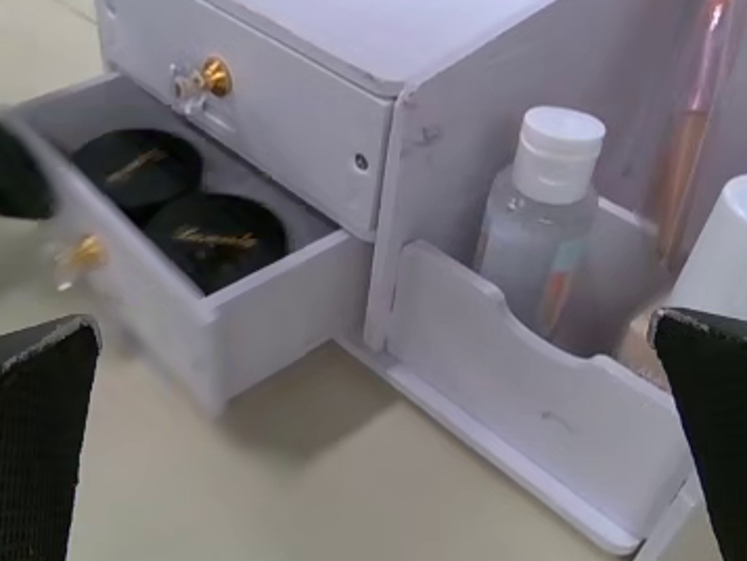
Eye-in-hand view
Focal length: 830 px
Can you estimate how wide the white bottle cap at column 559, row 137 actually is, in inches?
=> 0.8 inches
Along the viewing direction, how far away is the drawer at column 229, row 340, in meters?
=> 0.260 meters
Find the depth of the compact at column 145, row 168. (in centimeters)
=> 31.5 centimeters
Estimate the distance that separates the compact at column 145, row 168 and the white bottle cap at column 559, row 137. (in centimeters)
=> 16.1 centimeters
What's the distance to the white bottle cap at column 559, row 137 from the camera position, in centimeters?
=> 21.9 centimeters
